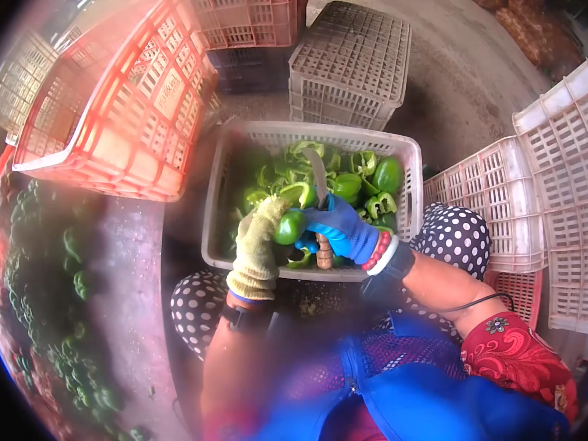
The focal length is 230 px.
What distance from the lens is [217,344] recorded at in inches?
10.82

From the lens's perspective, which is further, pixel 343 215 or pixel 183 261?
pixel 183 261

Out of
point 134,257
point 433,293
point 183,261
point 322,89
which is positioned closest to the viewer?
point 433,293

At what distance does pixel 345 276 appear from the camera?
1.549ft

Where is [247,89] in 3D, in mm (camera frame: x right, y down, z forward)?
(-205, -545, 822)

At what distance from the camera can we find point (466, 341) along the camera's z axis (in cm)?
19.3

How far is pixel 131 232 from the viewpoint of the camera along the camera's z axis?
429 millimetres

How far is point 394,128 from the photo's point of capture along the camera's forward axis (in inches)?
32.67

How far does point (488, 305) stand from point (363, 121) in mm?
619

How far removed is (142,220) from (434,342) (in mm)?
586

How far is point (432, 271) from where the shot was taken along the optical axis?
272mm

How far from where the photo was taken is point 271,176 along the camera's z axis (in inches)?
22.02

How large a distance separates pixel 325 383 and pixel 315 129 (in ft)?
1.677

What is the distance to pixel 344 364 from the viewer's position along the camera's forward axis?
23.8cm

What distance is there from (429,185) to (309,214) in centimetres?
57.2

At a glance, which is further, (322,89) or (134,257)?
(322,89)

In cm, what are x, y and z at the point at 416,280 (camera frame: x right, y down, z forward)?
(17.3, 8.9, 28.1)

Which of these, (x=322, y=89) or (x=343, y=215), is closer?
(x=343, y=215)

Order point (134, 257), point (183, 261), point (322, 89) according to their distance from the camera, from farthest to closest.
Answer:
point (183, 261), point (322, 89), point (134, 257)

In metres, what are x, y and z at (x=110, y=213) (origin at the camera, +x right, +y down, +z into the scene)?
(-0.481, -0.009, 0.445)

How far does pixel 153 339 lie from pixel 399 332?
0.512 m

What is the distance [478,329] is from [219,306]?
36.8 cm

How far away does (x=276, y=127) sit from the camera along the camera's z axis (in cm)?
51.8
